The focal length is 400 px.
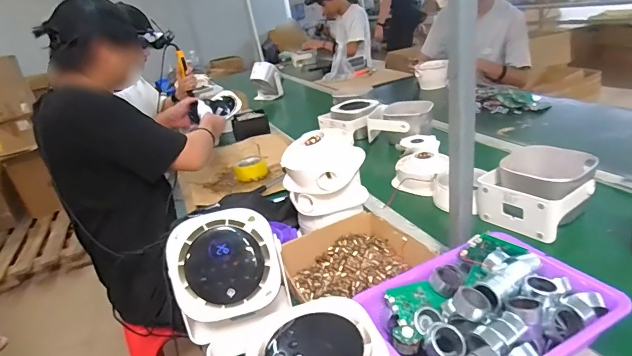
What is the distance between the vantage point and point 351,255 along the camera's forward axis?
68.2cm

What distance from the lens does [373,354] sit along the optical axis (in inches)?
16.17

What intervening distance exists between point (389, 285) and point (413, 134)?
2.456ft

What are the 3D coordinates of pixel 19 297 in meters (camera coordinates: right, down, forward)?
(-1.636, 0.658, 2.206)

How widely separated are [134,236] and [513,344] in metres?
0.99

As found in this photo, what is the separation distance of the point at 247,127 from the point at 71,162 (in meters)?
0.75

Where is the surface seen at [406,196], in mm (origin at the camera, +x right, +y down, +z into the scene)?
(234, 48, 1036)

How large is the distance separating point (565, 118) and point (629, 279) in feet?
2.34

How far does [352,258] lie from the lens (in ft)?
2.22

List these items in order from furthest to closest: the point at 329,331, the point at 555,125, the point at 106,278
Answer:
the point at 555,125 → the point at 106,278 → the point at 329,331

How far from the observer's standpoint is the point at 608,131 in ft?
3.69

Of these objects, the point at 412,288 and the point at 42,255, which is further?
the point at 42,255

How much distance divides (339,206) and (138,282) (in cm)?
63.8

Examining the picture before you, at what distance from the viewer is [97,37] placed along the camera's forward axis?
3.676 ft

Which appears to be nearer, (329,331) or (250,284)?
(329,331)

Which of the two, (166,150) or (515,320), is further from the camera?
(166,150)

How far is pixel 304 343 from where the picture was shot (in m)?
0.43

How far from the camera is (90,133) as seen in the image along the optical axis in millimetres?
931

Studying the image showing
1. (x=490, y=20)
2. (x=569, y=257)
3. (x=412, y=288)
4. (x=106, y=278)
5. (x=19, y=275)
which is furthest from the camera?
(x=19, y=275)

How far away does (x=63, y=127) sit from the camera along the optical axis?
0.94 metres

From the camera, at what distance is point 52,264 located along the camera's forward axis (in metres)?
2.28

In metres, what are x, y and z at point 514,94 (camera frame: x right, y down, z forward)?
(0.677, -0.284, 1.367)

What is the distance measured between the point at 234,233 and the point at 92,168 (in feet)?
1.92
